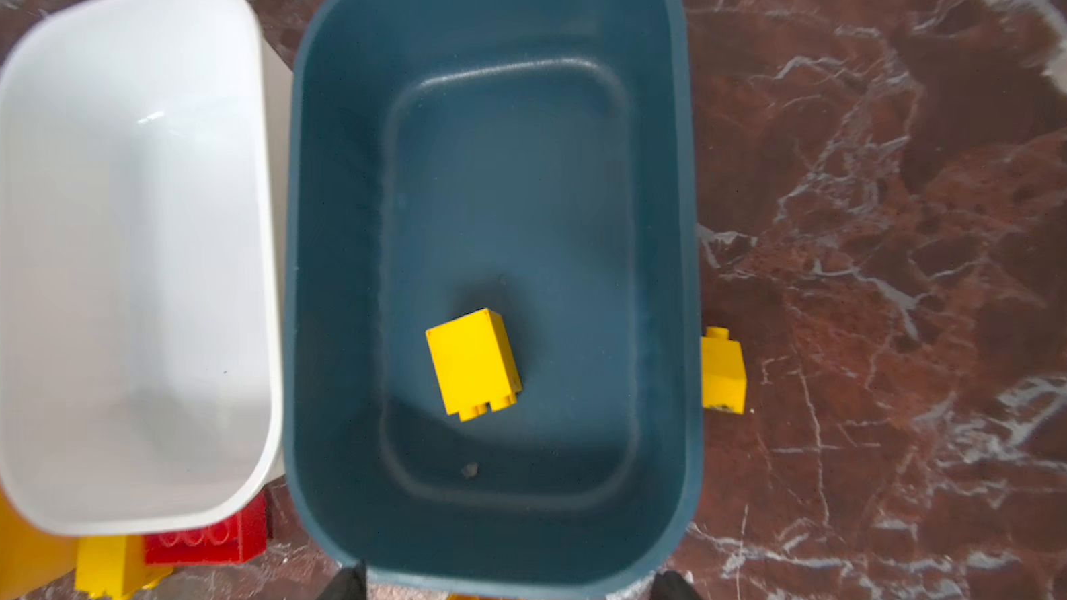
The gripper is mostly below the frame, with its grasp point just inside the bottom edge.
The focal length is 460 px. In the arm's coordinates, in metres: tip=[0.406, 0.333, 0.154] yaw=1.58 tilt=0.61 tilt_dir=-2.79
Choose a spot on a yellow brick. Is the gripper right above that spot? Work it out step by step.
Yellow brick: pixel (721, 354)
Going straight down, the gripper lands at: (558, 468)
Error right in the picture ≈ 0.074 m
Error up in the picture ≈ 0.051 m
Picture right, in the arm's axes = (cos(yaw), sin(yaw)) = (cos(1.58), sin(1.58)) = (-0.009, 1.000)
Picture up, in the arm's axes = (-sin(yaw), cos(yaw)) = (-1.000, -0.009)
Move = error right · picture right + error up · picture up = 0.074 · (-0.009, 1.000) + 0.051 · (-1.000, -0.009) = (-0.052, 0.074) m
Target = tip + move = (0.406, 0.333) + (-0.052, 0.074) = (0.354, 0.407) m
Distance to move = √((-0.052)² + 0.074²) = 0.090 m
Lined up (within 0.02 m)? 0.090 ≥ 0.02, so no
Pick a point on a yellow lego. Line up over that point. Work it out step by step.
Yellow lego: pixel (470, 351)
Going straight down, the gripper lands at: (558, 468)
Error right in the picture ≈ -0.036 m
Error up in the picture ≈ 0.053 m
Picture right, in the arm's axes = (cos(yaw), sin(yaw)) = (cos(1.58), sin(1.58)) = (-0.009, 1.000)
Picture up, in the arm's axes = (-sin(yaw), cos(yaw)) = (-1.000, -0.009)
Move = error right · picture right + error up · picture up = -0.036 · (-0.009, 1.000) + 0.053 · (-1.000, -0.009) = (-0.053, -0.036) m
Target = tip + move = (0.406, 0.333) + (-0.053, -0.036) = (0.353, 0.297) m
Distance to move = √((-0.053)² + (-0.036)²) = 0.064 m
Lined up before the move (within 0.02 m)? 0.064 ≥ 0.02, so no
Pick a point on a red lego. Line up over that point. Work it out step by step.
Red lego: pixel (232, 541)
Going straight down, the gripper lands at: (558, 468)
Error right in the picture ≈ -0.174 m
Error up in the picture ≈ -0.039 m
Picture right, in the arm's axes = (cos(yaw), sin(yaw)) = (cos(1.58), sin(1.58)) = (-0.009, 1.000)
Picture up, in the arm's axes = (-sin(yaw), cos(yaw)) = (-1.000, -0.009)
Move = error right · picture right + error up · picture up = -0.174 · (-0.009, 1.000) + (-0.039) · (-1.000, -0.009) = (0.041, -0.174) m
Target = tip + move = (0.406, 0.333) + (0.041, -0.174) = (0.447, 0.159) m
Distance to move = √(0.041² + (-0.174)²) = 0.179 m
Lined up before the move (within 0.02 m)? 0.179 ≥ 0.02, so no
